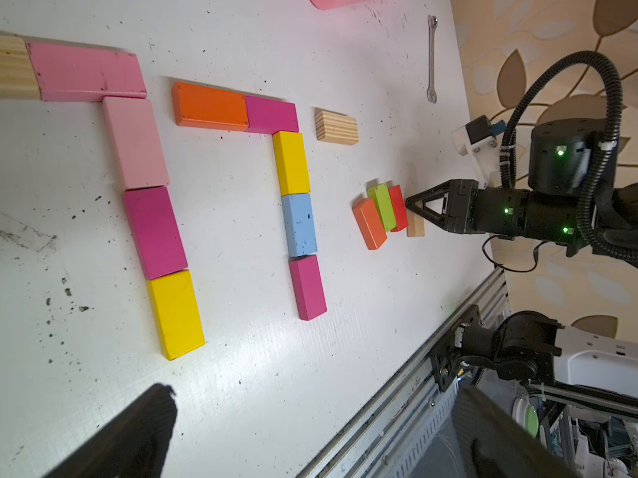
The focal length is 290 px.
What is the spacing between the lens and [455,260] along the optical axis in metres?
0.562

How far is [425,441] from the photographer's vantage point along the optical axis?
44.0 centimetres

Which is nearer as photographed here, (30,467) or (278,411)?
(30,467)

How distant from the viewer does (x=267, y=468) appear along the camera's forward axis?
0.272m

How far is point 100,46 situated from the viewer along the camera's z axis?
20.6 cm

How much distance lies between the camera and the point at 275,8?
1.032 ft

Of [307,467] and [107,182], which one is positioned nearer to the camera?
[107,182]

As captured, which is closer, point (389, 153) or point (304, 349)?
point (304, 349)

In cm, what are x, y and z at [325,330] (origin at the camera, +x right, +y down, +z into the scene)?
(0.7, 9.7, 33.2)

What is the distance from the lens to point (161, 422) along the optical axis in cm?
8.8

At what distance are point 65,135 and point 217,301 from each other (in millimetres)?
154

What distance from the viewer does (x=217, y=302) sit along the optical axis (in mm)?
251

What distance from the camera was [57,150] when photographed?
7.38 inches

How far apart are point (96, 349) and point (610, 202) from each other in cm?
47.5

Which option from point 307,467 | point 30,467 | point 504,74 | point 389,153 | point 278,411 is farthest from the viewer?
point 504,74

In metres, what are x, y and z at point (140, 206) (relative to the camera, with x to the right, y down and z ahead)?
(-0.128, -0.022, 0.206)

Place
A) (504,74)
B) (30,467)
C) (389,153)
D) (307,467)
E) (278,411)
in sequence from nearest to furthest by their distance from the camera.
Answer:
(30,467)
(278,411)
(307,467)
(389,153)
(504,74)

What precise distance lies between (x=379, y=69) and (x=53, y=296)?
0.455 metres

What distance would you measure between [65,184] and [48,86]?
0.056m

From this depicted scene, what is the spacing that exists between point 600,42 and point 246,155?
27.36 inches

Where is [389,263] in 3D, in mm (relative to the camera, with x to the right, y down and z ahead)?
(102, 34, 422)

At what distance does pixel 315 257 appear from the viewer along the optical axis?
1.019 feet

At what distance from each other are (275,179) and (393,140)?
23.6cm
